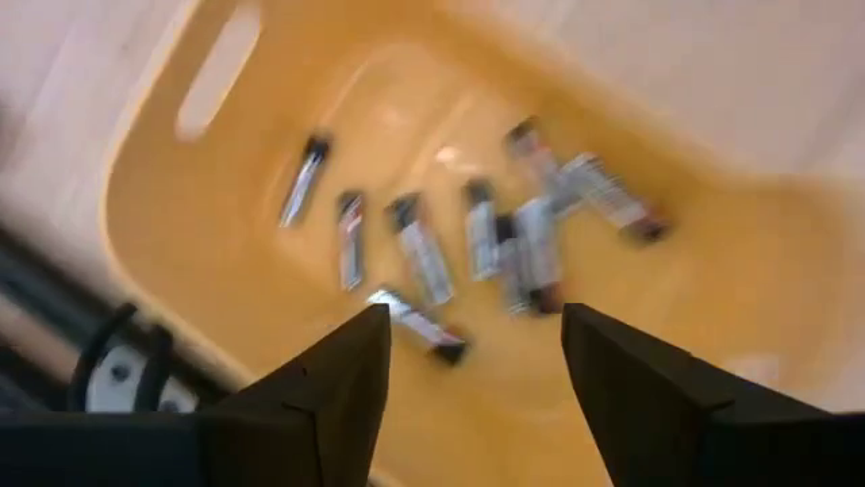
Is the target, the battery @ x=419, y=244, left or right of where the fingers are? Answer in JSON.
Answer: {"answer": "left"}
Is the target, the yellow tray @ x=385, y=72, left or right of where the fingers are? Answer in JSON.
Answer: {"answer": "left"}
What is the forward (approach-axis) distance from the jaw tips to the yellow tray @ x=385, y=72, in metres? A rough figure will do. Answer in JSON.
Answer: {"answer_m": 0.12}
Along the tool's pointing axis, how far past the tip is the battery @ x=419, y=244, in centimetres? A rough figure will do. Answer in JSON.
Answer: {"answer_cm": 9}
